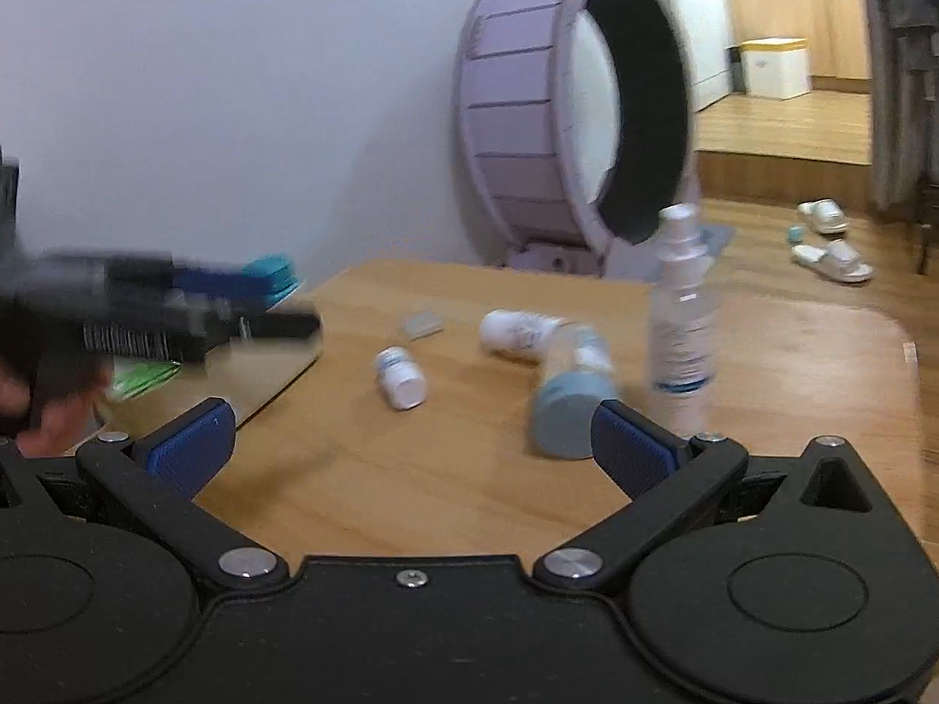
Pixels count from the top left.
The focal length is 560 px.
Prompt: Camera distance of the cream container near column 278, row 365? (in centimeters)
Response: 43.8 cm or so.

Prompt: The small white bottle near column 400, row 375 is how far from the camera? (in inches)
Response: It's 15.1 in away.

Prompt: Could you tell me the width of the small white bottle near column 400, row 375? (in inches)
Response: I'd estimate 1.3 in.

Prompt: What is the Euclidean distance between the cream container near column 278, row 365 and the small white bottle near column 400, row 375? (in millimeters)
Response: About 113 mm apart.

